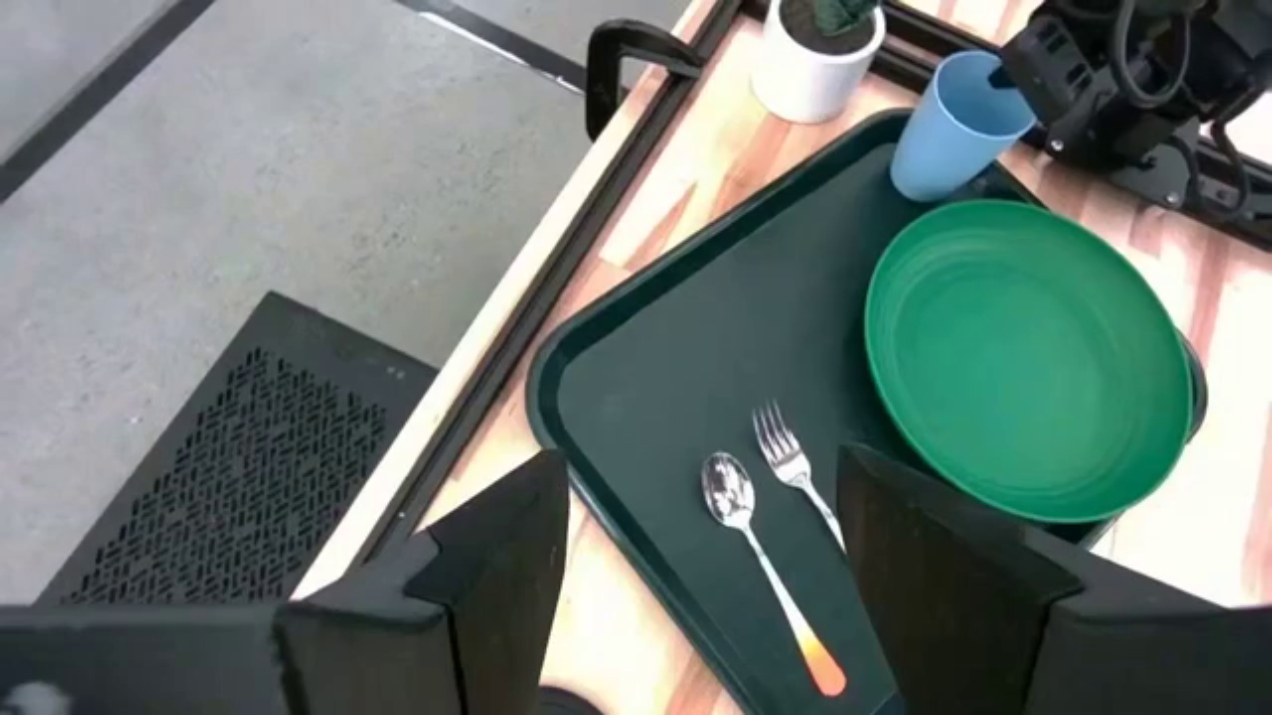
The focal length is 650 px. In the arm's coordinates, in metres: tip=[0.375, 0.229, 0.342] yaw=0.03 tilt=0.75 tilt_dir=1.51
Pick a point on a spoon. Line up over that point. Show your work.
Spoon: pixel (726, 483)
Where the gripper would land: (617, 591)
Gap right in the picture ≈ 0.072 m
Gap up in the picture ≈ 0.068 m
Picture right, in the arm's axes = (cos(yaw), sin(yaw)) = (cos(0.03), sin(0.03)) = (1.000, 0.030)
Picture up, in the arm's axes = (-sin(yaw), cos(yaw)) = (-0.030, 1.000)
Move = gap right × picture right + gap up × picture up = 0.072 × (1.000, 0.030) + 0.068 × (-0.030, 1.000) = (0.070, 0.070) m
Goal = tip + move = (0.375, 0.229) + (0.070, 0.070) = (0.445, 0.299) m
Length of the move = √(0.070² + 0.070²) = 0.099 m
Already lined up (within 0.02 m)? 0.099 ≥ 0.02, so no
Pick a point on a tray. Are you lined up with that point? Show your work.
Tray: pixel (722, 334)
Where the gripper would land: (617, 591)
Gap right in the picture ≈ 0.077 m
Gap up in the picture ≈ 0.184 m
Picture right, in the arm's axes = (cos(yaw), sin(yaw)) = (cos(0.03), sin(0.03)) = (1.000, 0.030)
Picture up, in the arm's axes = (-sin(yaw), cos(yaw)) = (-0.030, 1.000)
Move = gap right × picture right + gap up × picture up = 0.077 × (1.000, 0.030) + 0.184 × (-0.030, 1.000) = (0.071, 0.186) m
Goal = tip + move = (0.375, 0.229) + (0.071, 0.186) = (0.446, 0.415) m
Length of the move = √(0.071² + 0.186²) = 0.199 m
Lined up (within 0.02 m)? 0.199 ≥ 0.02, so no
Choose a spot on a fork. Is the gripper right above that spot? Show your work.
Fork: pixel (780, 445)
Where the gripper would land: (617, 591)
Gap right in the picture ≈ 0.116 m
Gap up in the picture ≈ 0.100 m
Picture right, in the arm's axes = (cos(yaw), sin(yaw)) = (cos(0.03), sin(0.03)) = (1.000, 0.030)
Picture up, in the arm's axes = (-sin(yaw), cos(yaw)) = (-0.030, 1.000)
Move = gap right × picture right + gap up × picture up = 0.116 × (1.000, 0.030) + 0.100 × (-0.030, 1.000) = (0.113, 0.103) m
Goal = tip + move = (0.375, 0.229) + (0.113, 0.103) = (0.488, 0.332) m
Length of the move = √(0.113² + 0.103²) = 0.153 m
Lined up (within 0.02 m)? 0.153 ≥ 0.02, so no
